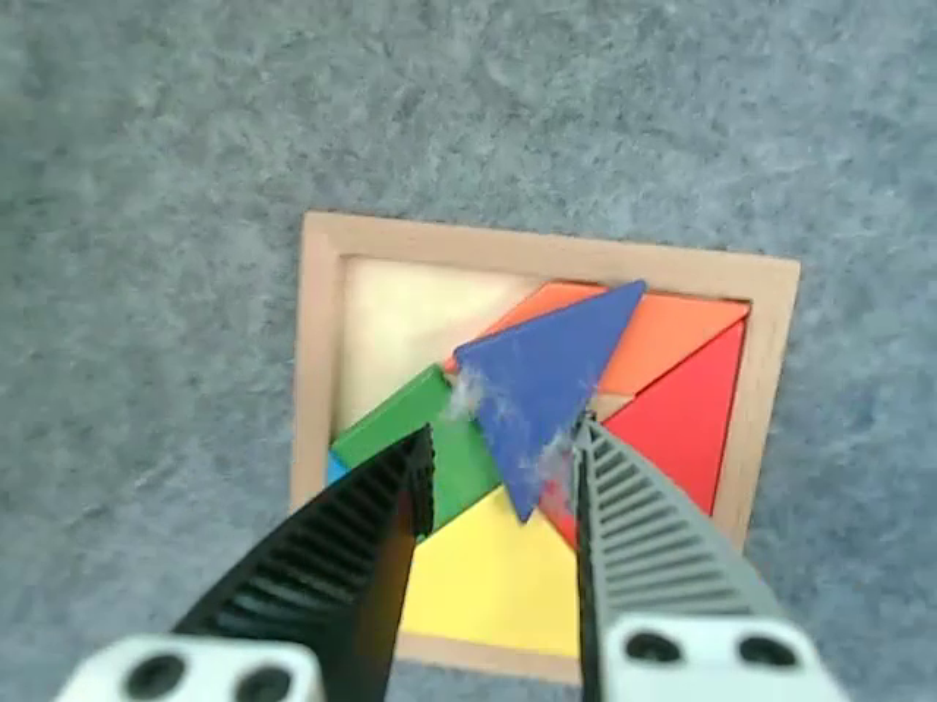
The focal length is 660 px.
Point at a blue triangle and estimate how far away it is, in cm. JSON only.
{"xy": [548, 366], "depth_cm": 16.1}
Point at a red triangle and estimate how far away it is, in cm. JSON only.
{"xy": [684, 424], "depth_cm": 16.5}
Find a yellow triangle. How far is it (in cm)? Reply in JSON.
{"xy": [489, 579], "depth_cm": 18.0}
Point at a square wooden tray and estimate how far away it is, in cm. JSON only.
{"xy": [316, 366], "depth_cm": 17.3}
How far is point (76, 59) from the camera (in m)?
0.171
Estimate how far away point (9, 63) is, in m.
0.173
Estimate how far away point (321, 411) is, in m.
0.176
